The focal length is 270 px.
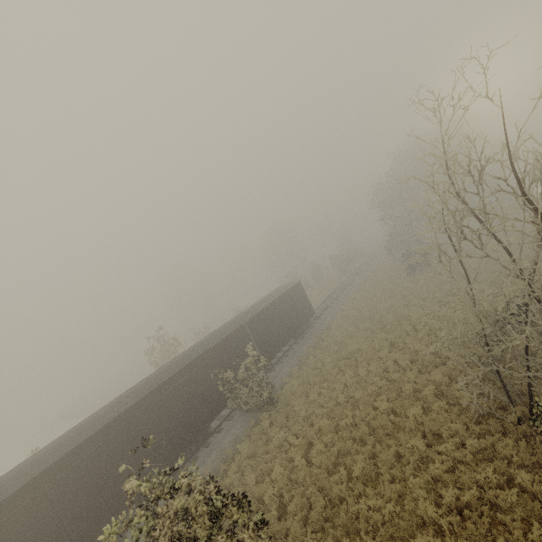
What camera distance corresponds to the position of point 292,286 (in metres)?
25.9

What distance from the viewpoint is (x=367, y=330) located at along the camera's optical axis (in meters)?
22.1

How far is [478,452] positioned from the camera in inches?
364

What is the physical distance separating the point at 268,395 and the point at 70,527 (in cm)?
1008

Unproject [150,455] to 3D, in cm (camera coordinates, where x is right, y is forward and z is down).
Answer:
(-572, 1284, 873)

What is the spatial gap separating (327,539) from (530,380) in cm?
802

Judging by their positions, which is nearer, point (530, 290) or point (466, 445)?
point (530, 290)

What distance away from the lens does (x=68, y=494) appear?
1041 cm

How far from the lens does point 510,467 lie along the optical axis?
8250mm

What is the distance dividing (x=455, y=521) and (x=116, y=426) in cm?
1297

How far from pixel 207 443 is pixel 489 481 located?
525 inches

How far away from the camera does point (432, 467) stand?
354 inches

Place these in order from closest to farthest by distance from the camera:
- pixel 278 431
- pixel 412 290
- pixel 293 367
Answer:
pixel 278 431, pixel 293 367, pixel 412 290

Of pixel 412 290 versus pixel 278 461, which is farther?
pixel 412 290

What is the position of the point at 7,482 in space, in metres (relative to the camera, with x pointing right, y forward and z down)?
(-9.73, 10.00, 7.80)

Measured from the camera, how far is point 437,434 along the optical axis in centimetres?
1055

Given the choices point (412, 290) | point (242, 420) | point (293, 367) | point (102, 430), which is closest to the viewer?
point (102, 430)

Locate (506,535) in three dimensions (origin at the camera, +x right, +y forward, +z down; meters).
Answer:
(5.80, 6.67, 6.51)

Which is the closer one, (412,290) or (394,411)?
(394,411)
